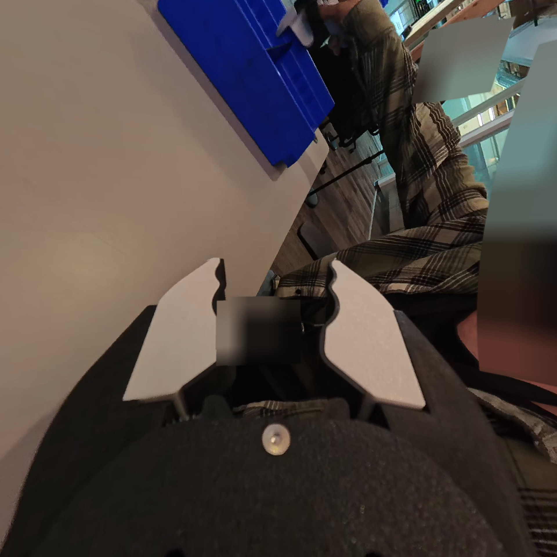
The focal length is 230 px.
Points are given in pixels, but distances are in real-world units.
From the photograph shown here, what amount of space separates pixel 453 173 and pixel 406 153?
0.090m

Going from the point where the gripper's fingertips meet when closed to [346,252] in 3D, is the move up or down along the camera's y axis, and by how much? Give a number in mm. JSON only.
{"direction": "up", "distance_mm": 37}

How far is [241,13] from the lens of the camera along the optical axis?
299 mm

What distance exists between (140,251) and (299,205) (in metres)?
0.338

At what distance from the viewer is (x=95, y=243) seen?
20.5 cm

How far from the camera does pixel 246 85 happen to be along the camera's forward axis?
1.176 ft

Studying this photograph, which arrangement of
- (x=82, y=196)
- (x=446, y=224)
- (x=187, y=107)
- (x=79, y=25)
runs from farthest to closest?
1. (x=446, y=224)
2. (x=187, y=107)
3. (x=79, y=25)
4. (x=82, y=196)

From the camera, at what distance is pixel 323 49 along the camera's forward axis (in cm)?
151.8

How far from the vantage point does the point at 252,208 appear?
1.229ft

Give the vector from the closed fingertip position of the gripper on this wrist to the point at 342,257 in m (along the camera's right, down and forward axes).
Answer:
(0.118, -0.029, 0.283)

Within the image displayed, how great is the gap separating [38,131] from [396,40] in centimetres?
50.8

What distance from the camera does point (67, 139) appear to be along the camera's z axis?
20.9 cm

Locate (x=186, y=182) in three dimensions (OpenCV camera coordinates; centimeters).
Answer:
(-11.6, -12.0, 29.3)

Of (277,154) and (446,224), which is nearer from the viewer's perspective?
(446,224)

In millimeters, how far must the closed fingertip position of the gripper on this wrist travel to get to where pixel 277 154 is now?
351

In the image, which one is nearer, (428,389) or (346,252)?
(428,389)

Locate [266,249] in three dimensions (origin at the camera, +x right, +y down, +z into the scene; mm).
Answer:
(-19, -47, 373)

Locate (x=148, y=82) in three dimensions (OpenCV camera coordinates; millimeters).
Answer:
(-162, -244, 290)

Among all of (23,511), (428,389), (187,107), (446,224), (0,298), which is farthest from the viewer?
(446,224)

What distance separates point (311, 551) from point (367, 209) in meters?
3.756

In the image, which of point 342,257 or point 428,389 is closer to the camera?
point 428,389

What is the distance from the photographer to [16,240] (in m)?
0.170

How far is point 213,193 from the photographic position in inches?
12.63

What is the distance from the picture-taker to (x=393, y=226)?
3533 millimetres

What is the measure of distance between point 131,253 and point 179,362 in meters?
0.198

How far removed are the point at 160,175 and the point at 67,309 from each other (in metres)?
0.170

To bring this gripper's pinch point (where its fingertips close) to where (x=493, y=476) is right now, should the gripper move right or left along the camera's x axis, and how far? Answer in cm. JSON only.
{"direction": "right", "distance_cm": 4.5}
